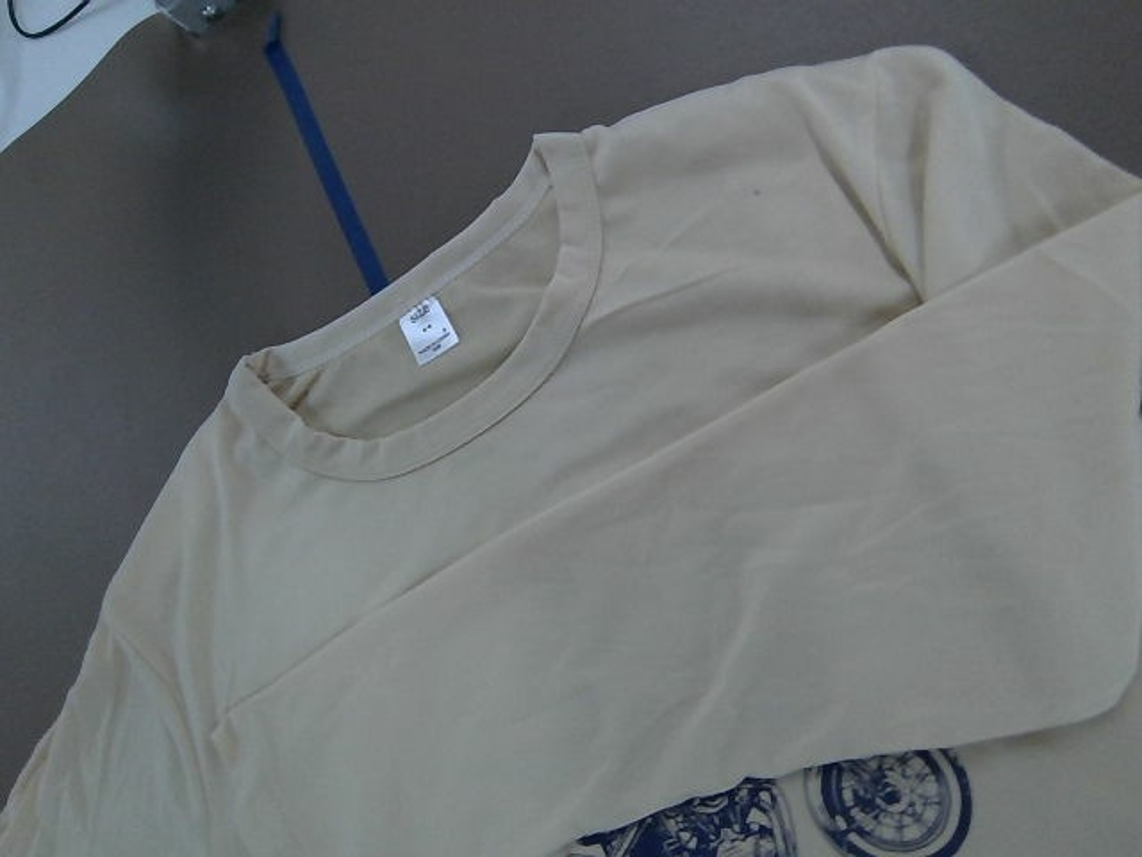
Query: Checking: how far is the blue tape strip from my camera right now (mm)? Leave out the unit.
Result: 388
